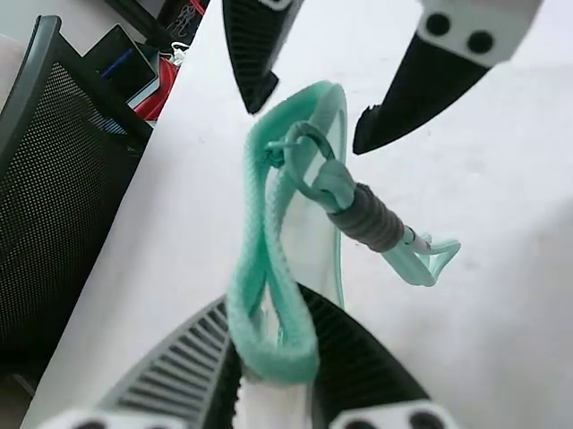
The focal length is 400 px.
What depth would a depth sensor at the camera report for the spot at [395, 297]?
(A) 143 mm
(B) 207 mm
(C) 300 mm
(C)
Looking at this photo, what's the depth of the spot at [519, 364]?
(A) 57 mm
(B) 117 mm
(C) 28 mm
(D) 240 mm
(D)
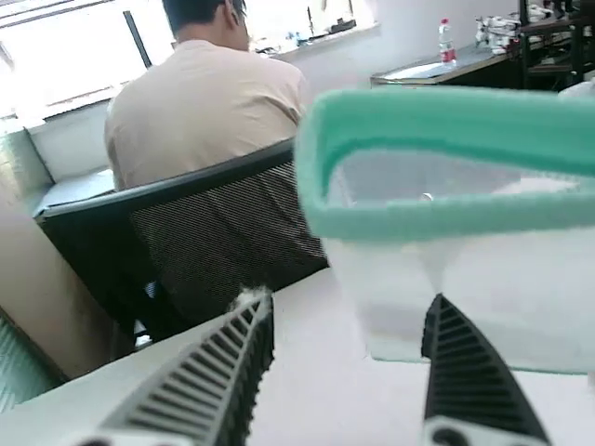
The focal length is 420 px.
What depth would a depth sensor at the camera report for the spot at [345, 18]?
(A) 9882 mm
(B) 5235 mm
(C) 18653 mm
(D) 2773 mm
(D)
Looking at this photo, what's the depth of the spot at [227, 139]?
(A) 713 mm
(B) 1532 mm
(A)
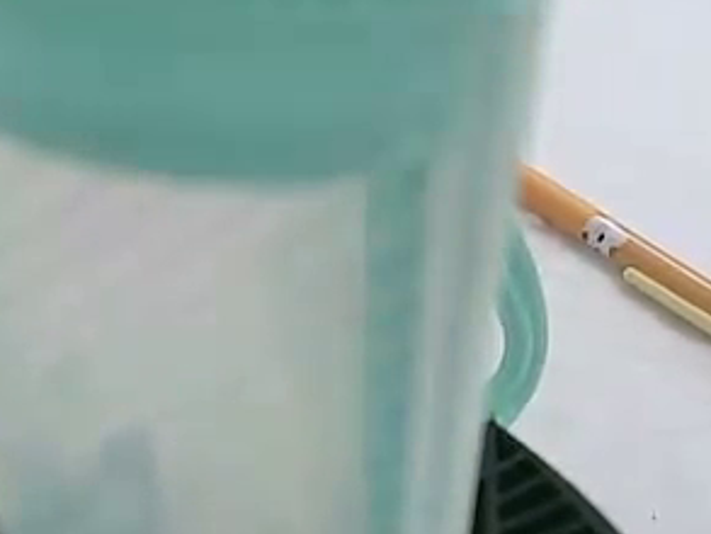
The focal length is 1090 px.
What depth would a depth sensor at the camera report for the spot at [709, 23]?
(A) 447 mm
(B) 281 mm
(A)
Looking at this photo, what's the depth of the spot at [559, 404]?
(A) 79 mm
(B) 40 mm
(C) 155 mm
(D) 305 mm
(D)
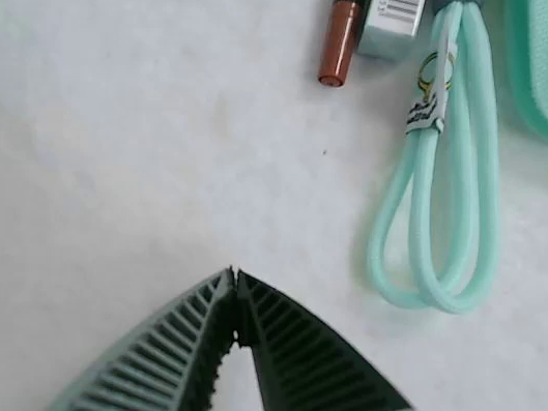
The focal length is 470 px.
What depth would a depth sensor at the camera report for the spot at [421, 290]?
(A) 143 mm
(B) 271 mm
(A)
Looking at this photo, what's the depth of the spot at [297, 285]?
(A) 255 mm
(B) 154 mm
(B)
